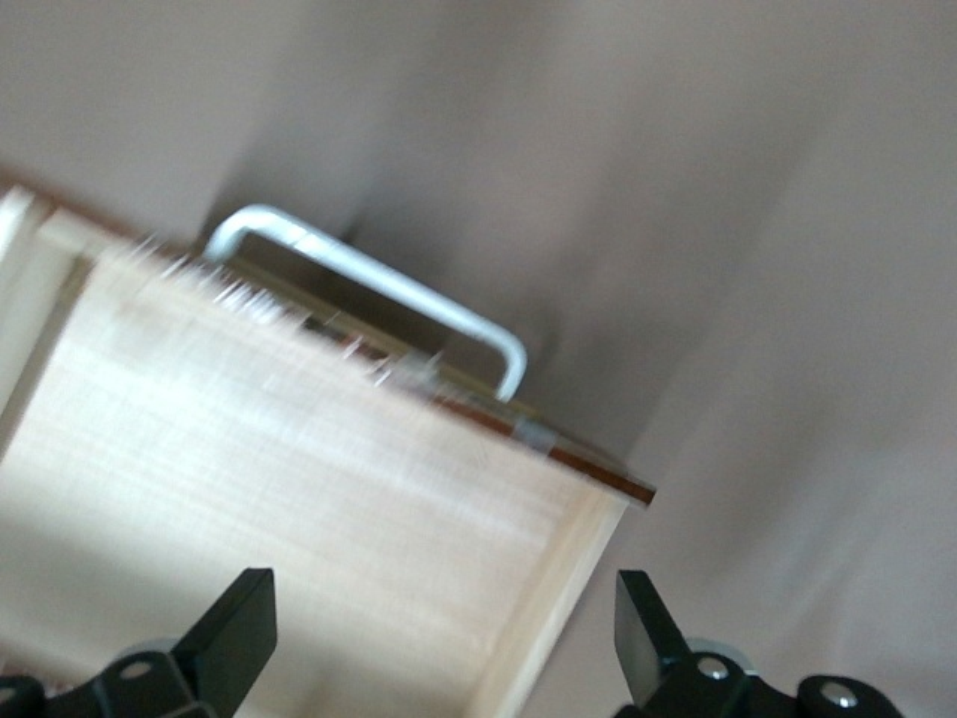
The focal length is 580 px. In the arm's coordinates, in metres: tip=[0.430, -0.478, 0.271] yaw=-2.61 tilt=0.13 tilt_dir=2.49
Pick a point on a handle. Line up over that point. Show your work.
Handle: pixel (374, 286)
Where the gripper would land: (450, 371)
Offset right in the image ≈ -0.054 m
Offset up in the image ≈ 0.064 m
Image right, in the arm's axes = (cos(yaw), sin(yaw)) = (cos(-2.61), sin(-2.61)) = (-0.862, -0.507)
Image up, in the arm's axes = (-sin(yaw), cos(yaw)) = (0.507, -0.862)
Move = offset right × image right + offset up × image up = -0.054 × (-0.862, -0.507) + 0.064 × (0.507, -0.862) = (0.079, -0.028) m
Target = tip + move = (0.430, -0.478) + (0.079, -0.028) = (0.509, -0.506) m
Length of the move = √(0.079² + (-0.028)²) = 0.084 m
Lined up already (within 0.02 m)? 0.084 ≥ 0.02, so no
